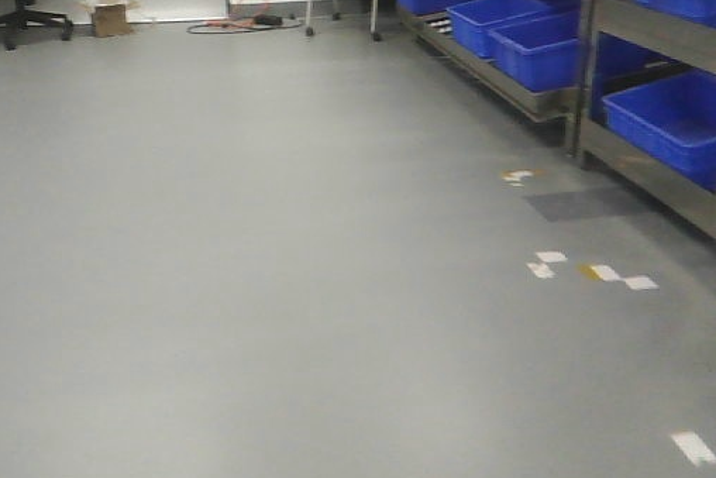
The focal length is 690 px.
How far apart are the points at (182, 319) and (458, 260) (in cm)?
73.4
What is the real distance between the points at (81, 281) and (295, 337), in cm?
63.6
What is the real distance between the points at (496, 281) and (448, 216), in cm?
32.9
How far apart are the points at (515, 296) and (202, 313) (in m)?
0.764
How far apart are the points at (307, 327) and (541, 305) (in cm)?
55.6
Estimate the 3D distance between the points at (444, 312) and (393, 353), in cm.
19.6
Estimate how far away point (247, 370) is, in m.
1.476
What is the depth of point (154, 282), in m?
1.792
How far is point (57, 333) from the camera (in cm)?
160.7
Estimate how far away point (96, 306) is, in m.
1.697
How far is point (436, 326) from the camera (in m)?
1.587
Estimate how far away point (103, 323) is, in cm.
164.0
